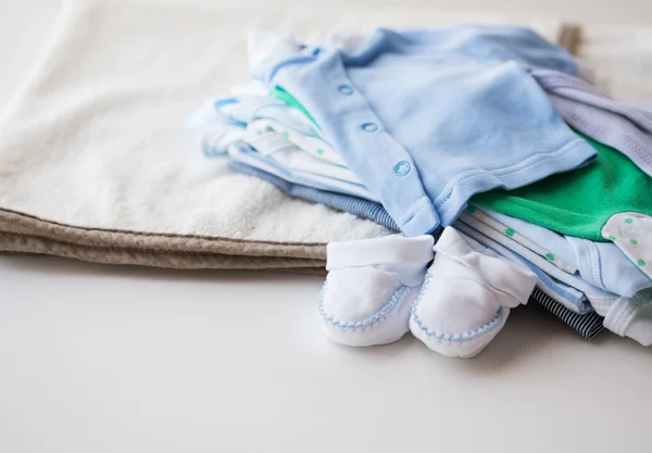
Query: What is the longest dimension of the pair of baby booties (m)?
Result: 0.112
